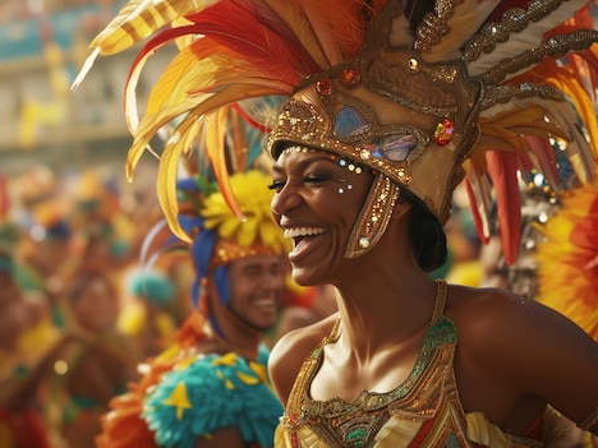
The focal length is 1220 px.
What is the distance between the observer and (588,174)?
3443mm

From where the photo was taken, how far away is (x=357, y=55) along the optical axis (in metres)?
3.31

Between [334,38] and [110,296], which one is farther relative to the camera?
[110,296]

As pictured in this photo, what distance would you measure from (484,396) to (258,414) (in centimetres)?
165

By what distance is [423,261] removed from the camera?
3.43 m

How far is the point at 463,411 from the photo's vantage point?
3.07 metres

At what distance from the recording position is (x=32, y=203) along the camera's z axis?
1579 centimetres

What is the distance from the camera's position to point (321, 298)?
27.2 ft

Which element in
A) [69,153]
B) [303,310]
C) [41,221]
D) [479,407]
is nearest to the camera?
[479,407]

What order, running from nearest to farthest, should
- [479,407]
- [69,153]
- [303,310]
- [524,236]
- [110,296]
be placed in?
[479,407] < [524,236] < [303,310] < [110,296] < [69,153]

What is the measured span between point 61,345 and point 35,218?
5.50 meters

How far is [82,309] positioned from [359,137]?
21.2 ft

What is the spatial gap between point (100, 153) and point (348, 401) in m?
31.3

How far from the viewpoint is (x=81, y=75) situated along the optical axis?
3.19 m

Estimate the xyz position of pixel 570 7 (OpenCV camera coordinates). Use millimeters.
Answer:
(702, -562, 3176)

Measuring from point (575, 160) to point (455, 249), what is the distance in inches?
275

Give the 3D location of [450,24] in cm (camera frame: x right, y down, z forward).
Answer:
(40, -52, 321)

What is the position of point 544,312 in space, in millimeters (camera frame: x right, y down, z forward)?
(621, 223, 3103)

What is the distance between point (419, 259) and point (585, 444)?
861 millimetres

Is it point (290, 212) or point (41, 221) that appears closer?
point (290, 212)

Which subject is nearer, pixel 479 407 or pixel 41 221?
pixel 479 407

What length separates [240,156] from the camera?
5011 millimetres

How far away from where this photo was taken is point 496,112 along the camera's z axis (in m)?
3.27
